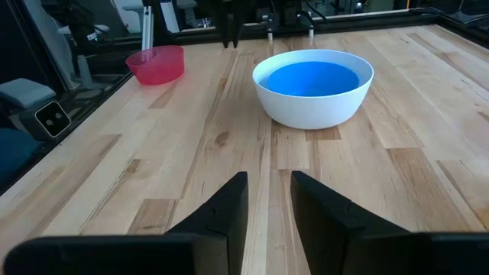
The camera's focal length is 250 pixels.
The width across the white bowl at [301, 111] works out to 13.5 cm.
